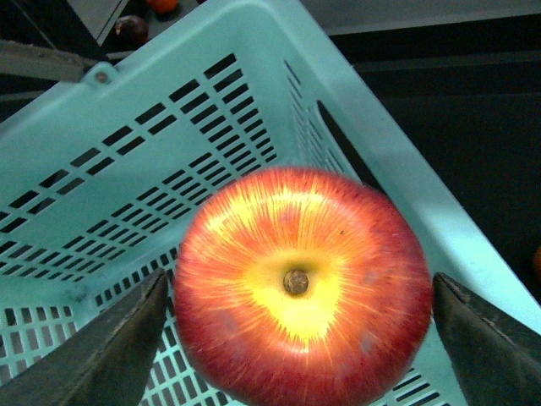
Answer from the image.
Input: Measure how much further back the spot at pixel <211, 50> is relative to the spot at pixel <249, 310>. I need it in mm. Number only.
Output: 140
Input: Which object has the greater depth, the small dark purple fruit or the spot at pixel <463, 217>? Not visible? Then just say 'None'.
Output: small dark purple fruit
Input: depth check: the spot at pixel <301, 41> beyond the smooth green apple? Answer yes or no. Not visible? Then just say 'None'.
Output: None
